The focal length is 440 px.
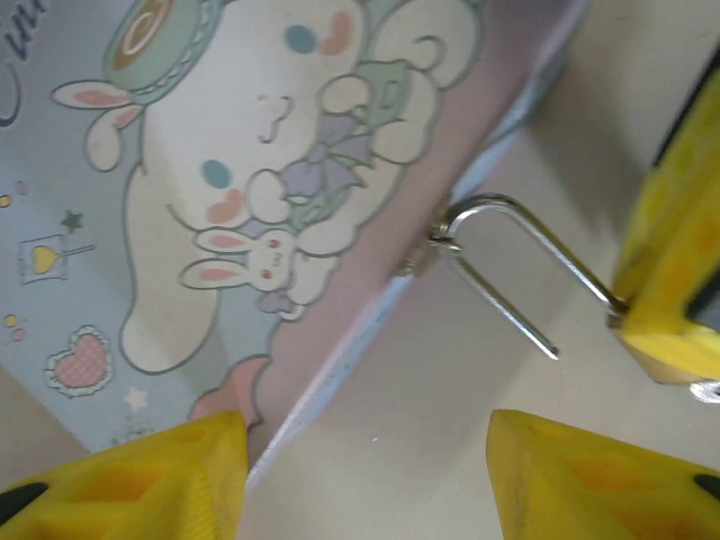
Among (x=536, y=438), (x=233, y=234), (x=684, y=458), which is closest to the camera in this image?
(x=536, y=438)

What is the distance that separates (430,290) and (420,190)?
3.08 inches

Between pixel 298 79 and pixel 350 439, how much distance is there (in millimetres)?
129

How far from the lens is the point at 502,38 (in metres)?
0.085

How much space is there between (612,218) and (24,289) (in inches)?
6.82

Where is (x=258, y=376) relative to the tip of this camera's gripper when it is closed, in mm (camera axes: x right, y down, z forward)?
(-24, -11, 2)

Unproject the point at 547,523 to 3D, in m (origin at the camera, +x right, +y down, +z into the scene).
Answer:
(0.028, 0.039, 0.066)

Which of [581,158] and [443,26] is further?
[581,158]

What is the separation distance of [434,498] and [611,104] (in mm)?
151

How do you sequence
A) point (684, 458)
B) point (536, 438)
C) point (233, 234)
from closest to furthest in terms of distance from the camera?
point (536, 438)
point (233, 234)
point (684, 458)

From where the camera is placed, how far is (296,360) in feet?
0.305

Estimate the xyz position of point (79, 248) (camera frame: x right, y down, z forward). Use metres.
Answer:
(-0.067, -0.005, 0.103)

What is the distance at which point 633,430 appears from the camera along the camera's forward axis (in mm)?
144

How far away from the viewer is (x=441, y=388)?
16.0 centimetres

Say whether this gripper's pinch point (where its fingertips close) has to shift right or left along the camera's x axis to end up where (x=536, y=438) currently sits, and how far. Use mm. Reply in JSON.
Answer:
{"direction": "right", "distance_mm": 29}

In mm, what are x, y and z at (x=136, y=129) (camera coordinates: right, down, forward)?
(-53, -33, 104)

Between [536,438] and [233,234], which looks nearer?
[536,438]

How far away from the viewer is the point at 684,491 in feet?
0.197

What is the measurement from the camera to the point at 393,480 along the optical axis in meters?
0.163

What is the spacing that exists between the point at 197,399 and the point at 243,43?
0.079m

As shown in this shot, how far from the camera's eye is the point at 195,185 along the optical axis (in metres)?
0.099

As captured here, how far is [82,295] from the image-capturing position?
10.4 centimetres

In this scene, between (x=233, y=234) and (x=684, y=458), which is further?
(x=684, y=458)

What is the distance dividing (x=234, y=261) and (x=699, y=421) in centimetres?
15.1

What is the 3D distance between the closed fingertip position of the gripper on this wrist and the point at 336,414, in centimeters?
7.9

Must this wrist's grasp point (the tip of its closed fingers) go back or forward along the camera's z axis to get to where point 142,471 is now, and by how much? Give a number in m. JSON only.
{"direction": "back", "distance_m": 0.021}

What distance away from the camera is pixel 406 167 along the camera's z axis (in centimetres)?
8.9
